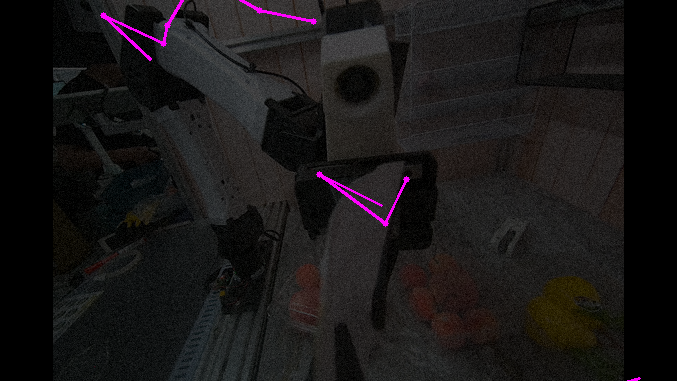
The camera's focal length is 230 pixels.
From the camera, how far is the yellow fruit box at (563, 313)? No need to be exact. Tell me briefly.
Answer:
Looks like 286 millimeters.
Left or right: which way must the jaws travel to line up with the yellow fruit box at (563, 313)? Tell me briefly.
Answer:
It's right for the yellow fruit box at (563, 313).
